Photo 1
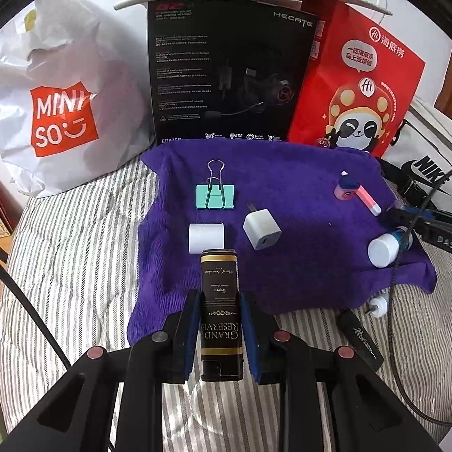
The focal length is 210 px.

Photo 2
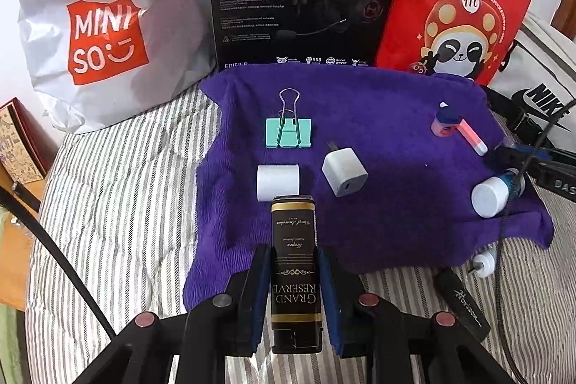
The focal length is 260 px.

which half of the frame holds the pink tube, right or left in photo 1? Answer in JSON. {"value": "right"}
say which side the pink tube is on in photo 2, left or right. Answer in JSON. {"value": "right"}
